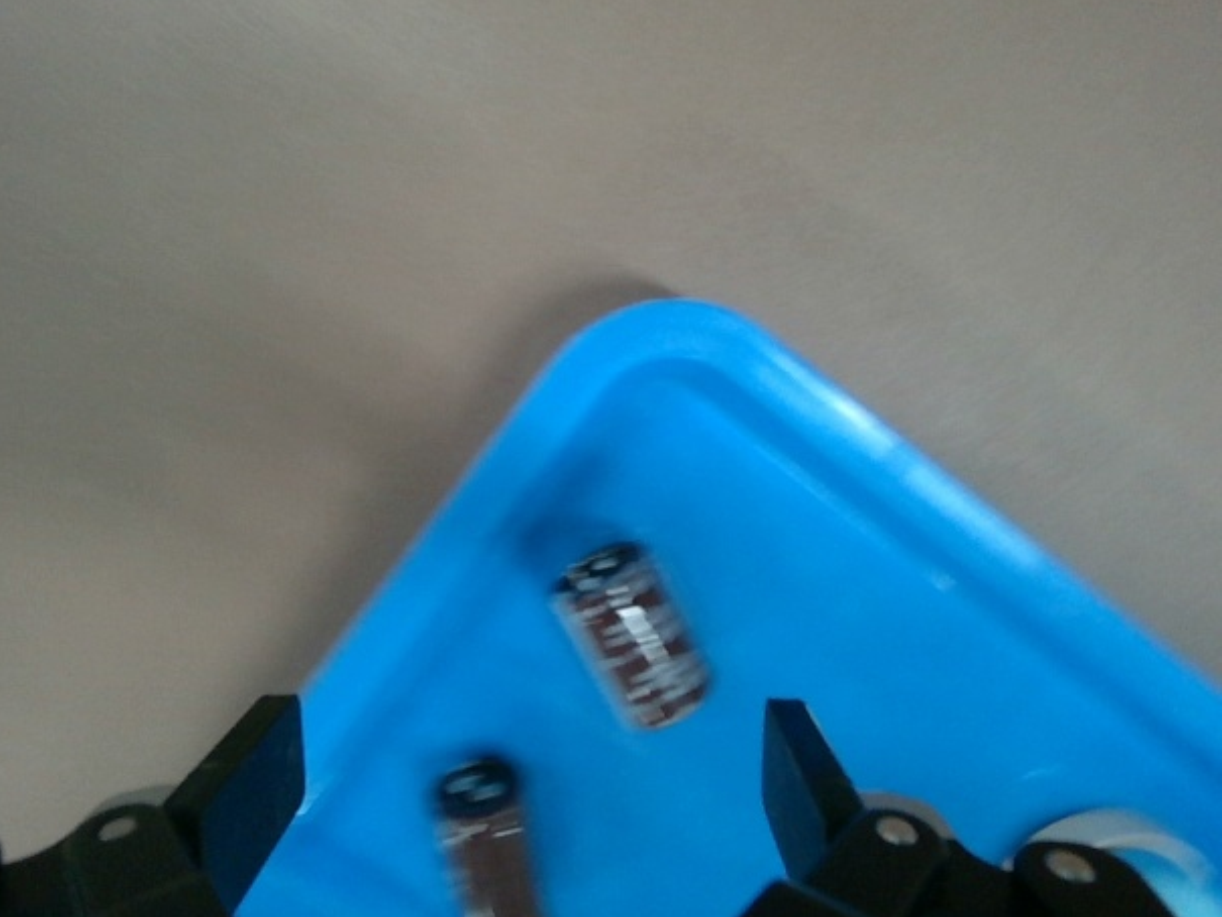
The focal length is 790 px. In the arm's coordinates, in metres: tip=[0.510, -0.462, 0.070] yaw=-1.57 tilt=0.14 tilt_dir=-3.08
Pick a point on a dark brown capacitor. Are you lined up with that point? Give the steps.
Dark brown capacitor: at (483, 835)
Where the gripper would land: (545, 592)
Offset right in the picture: about -0.020 m
Offset up in the picture: about -0.066 m
Picture right, in the arm's axes = (cos(yaw), sin(yaw)) = (cos(-1.57), sin(-1.57)) = (0.001, -1.000)
Picture up, in the arm's axes = (-sin(yaw), cos(yaw)) = (1.000, 0.001)
Move = offset right * picture right + offset up * picture up = -0.020 * (0.001, -1.000) + (-0.066) * (1.000, 0.001) = (-0.066, 0.020) m
Goal = tip + move = (0.510, -0.462) + (-0.066, 0.020) = (0.444, -0.442) m
Length of the move = sqrt((-0.066)^2 + 0.020^2) = 0.069 m
Lined up (within 0.02 m)? 0.069 >= 0.02, so no
